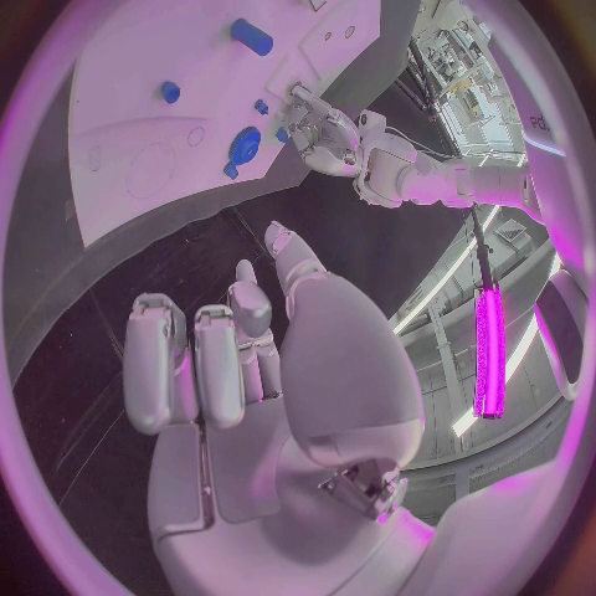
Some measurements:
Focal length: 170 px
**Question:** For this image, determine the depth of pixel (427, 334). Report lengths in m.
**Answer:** Roughly 2.114m.

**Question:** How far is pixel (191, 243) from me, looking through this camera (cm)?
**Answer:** 71.8cm from the camera.

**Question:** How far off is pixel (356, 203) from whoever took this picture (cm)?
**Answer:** The depth is 91.0cm.

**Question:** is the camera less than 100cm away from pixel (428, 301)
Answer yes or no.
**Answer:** no

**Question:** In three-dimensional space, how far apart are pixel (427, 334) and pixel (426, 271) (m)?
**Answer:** Close to 1.626m.

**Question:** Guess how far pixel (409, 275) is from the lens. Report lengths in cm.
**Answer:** Depth: 108.7cm.

